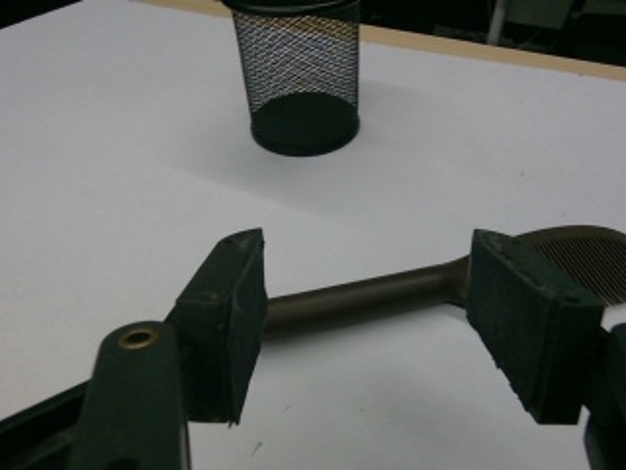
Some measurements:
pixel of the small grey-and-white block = Not in this picture
